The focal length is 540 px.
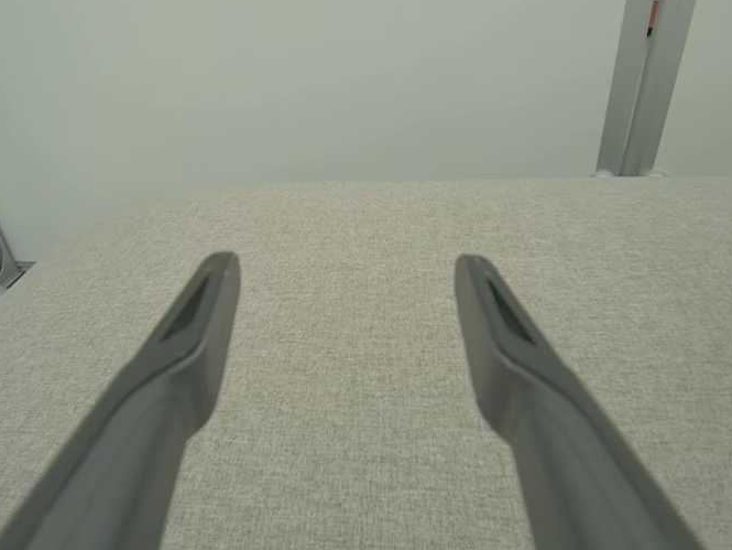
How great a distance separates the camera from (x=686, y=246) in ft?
1.118

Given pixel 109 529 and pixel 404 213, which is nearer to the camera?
pixel 109 529

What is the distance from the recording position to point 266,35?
2.163 feet

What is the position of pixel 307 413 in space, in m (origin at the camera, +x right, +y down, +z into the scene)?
(-0.026, 0.062, 0.246)

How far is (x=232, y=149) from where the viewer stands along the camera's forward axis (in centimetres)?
75.2

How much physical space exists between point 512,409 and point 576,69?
68.9cm

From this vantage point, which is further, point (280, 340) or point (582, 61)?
point (582, 61)

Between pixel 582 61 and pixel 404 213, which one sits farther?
pixel 582 61

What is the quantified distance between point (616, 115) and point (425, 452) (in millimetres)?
622

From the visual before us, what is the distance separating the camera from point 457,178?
75.8cm

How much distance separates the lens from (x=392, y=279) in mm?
323

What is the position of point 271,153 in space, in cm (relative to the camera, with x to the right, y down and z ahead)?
(-13.5, -17.4, 75.3)

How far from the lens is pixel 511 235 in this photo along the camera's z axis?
35.8cm

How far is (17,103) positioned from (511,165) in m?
0.714

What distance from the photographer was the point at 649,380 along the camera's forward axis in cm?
25.3

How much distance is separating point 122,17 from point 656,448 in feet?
2.389

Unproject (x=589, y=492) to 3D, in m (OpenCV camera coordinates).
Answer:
(0.026, 0.025, 0.066)

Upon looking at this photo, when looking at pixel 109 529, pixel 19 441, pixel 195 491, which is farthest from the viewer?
pixel 19 441

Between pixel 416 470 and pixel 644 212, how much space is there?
0.265 m

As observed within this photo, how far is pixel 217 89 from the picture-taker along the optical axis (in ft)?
2.306

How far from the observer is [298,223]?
39.3 centimetres

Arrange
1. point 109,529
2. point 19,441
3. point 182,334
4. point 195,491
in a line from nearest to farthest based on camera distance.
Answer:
point 109,529, point 182,334, point 195,491, point 19,441

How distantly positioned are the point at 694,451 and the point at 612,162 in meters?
0.594
